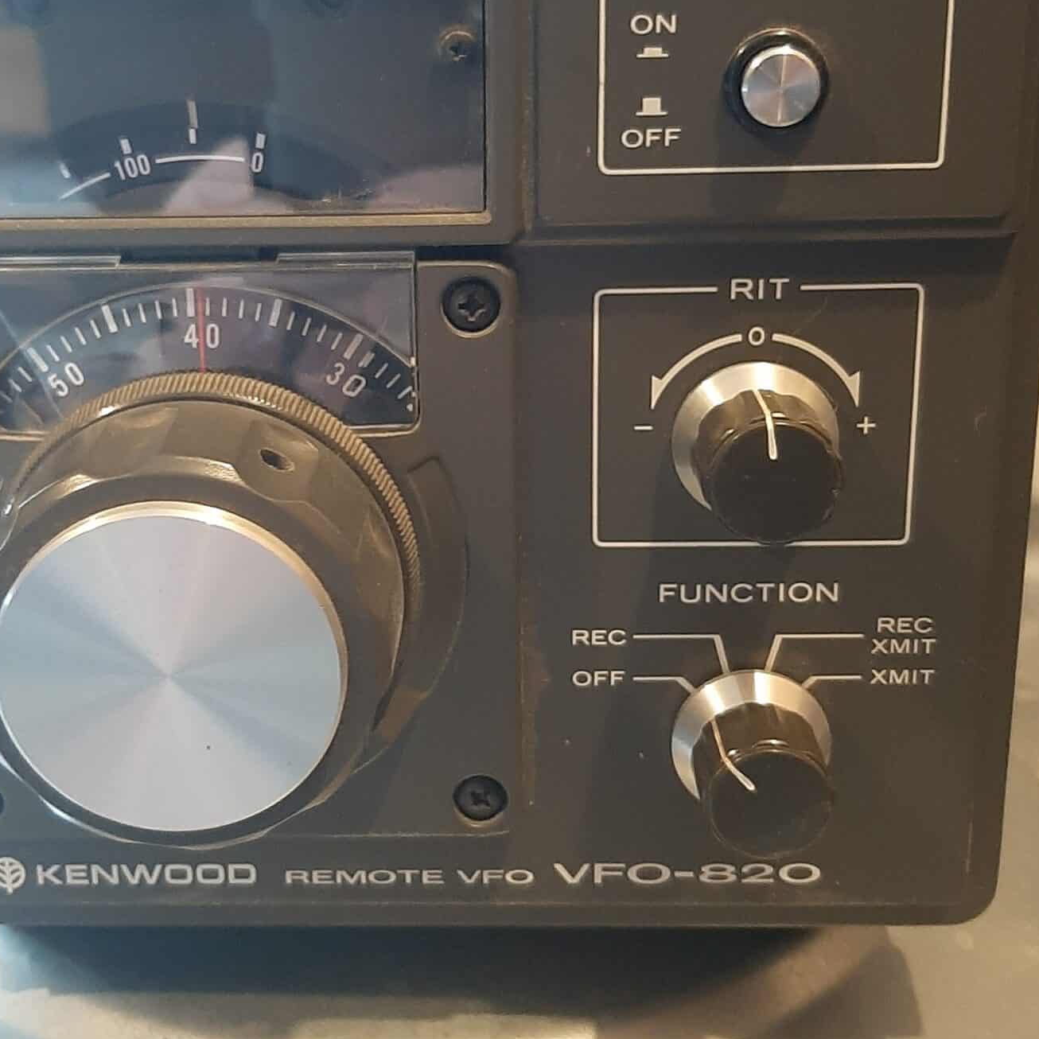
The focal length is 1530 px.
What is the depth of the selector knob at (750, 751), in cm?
20.3
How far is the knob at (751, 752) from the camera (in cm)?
20.3
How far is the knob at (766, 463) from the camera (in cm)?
19.2
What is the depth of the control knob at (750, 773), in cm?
20.3
